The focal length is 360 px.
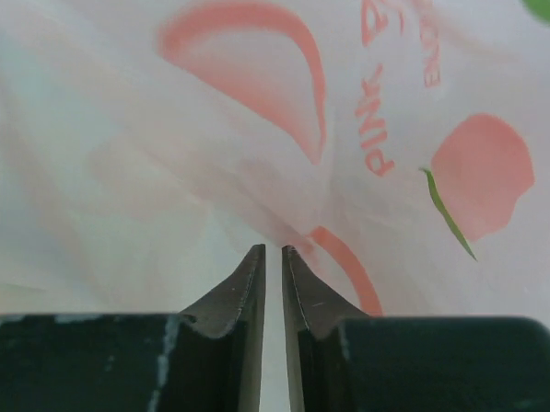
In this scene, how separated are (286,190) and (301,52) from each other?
0.098 metres

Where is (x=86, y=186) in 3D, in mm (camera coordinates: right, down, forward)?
(-132, -14, 250)

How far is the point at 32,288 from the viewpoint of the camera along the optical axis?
0.786ft

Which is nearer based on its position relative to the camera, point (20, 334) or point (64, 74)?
point (20, 334)

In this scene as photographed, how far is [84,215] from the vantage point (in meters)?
0.248

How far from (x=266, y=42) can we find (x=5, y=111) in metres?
0.187

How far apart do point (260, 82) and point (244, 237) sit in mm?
110

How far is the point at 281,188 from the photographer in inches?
9.84

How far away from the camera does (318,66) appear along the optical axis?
255 mm

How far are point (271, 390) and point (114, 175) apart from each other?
18.0 cm

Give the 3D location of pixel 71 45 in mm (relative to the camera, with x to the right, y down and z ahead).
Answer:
(-144, -113, 253)

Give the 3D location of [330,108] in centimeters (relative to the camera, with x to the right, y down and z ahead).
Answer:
(3.9, -6.9, 25.4)

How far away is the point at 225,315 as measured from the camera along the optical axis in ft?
0.255

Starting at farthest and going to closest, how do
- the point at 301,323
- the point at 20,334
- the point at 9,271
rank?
the point at 9,271
the point at 301,323
the point at 20,334

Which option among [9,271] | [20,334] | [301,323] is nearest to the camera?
[20,334]

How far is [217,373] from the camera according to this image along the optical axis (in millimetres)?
51

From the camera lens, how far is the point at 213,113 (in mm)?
254

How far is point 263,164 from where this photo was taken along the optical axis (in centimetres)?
25.0

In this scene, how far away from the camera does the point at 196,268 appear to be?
24.9cm

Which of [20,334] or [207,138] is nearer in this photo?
[20,334]

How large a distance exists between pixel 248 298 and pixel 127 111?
0.211 metres

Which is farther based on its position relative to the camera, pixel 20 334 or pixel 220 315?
pixel 220 315

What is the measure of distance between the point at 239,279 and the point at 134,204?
172 mm
